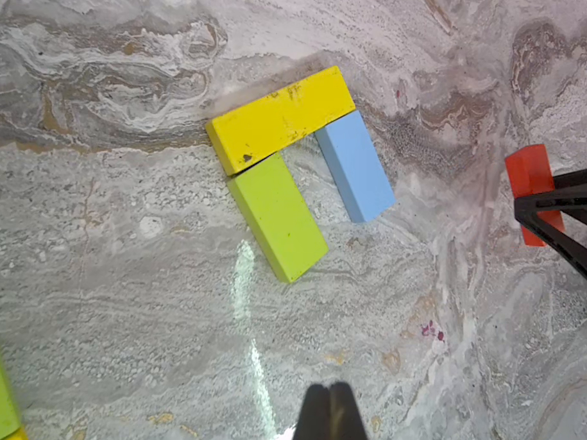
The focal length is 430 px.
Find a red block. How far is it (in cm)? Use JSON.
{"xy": [528, 169], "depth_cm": 28.9}
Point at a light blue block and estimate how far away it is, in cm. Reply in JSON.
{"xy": [349, 150], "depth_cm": 26.3}
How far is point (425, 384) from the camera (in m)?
0.28
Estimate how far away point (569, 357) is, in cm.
37.1
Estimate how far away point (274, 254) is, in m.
0.23
